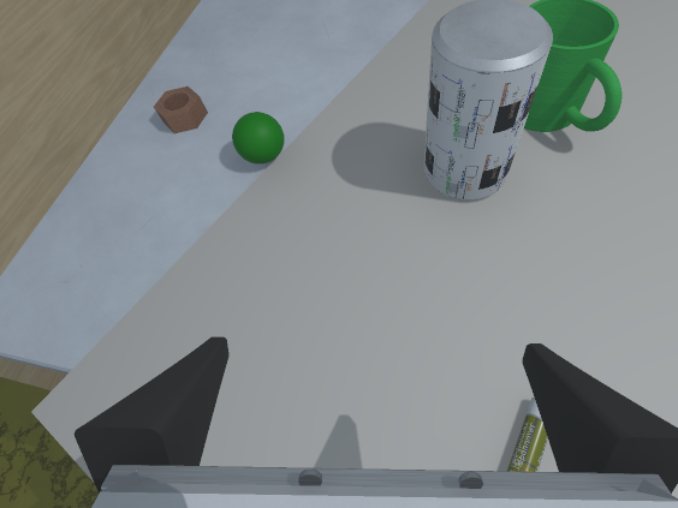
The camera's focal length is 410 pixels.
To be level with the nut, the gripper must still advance 11.1 inches.
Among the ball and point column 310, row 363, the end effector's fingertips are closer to point column 310, row 363.
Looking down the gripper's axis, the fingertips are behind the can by 5.3 inches.
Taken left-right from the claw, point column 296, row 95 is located 2.6 inches left.
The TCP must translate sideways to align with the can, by 2.5 inches right.
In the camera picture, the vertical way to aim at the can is up.
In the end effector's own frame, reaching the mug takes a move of 5.9 inches right, 2.8 inches up and 8.2 inches forward.
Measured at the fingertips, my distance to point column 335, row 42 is 15.6 inches.
